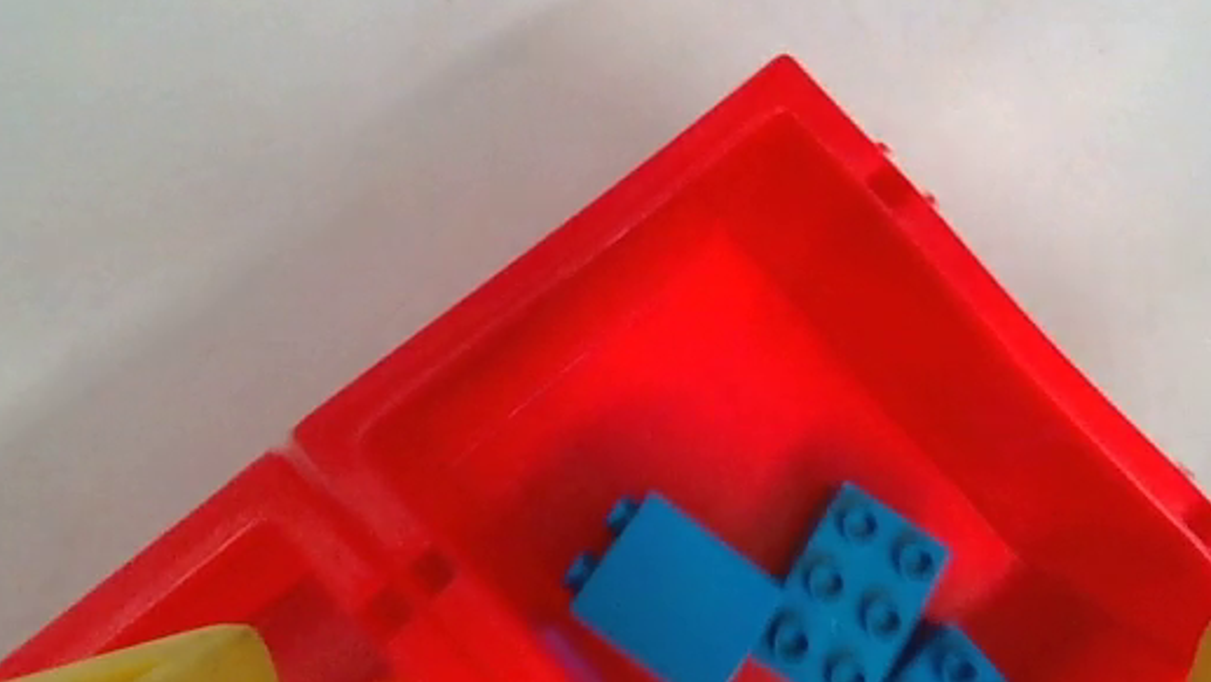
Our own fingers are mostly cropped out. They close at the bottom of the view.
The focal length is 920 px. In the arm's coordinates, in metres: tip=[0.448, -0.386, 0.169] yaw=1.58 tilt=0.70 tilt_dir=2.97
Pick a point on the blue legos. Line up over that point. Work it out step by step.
Blue legos: pixel (818, 626)
Going straight down, the gripper lands at: (654, 610)
Error right in the image ≈ 0.039 m
Error up in the image ≈ -0.005 m
Image right, in the arm's axes = (cos(yaw), sin(yaw)) = (cos(1.58), sin(1.58)) = (-0.009, 1.000)
Image up, in the arm's axes = (-sin(yaw), cos(yaw)) = (-1.000, -0.009)
Move = error right × image right + error up × image up = 0.039 × (-0.009, 1.000) + (-0.005) × (-1.000, -0.009) = (0.005, 0.039) m
Goal = tip + move = (0.448, -0.386) + (0.005, 0.039) = (0.453, -0.347) m
Length of the move = √(0.005² + 0.039²) = 0.039 m
Lined up before the move (within 0.02 m)? 0.039 ≥ 0.02, so no
